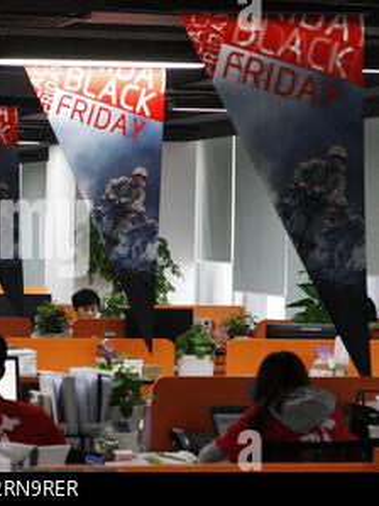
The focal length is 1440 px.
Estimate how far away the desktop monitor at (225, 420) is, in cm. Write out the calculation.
Edges: (208, 409), (245, 409)
True size ≈ 15.9 cm
Apparent size = 245 − 208 = 37 px
Depth = focal length × true size ÷ apparent size = 1440 × 15.9 ÷ 37 = 618.8 cm
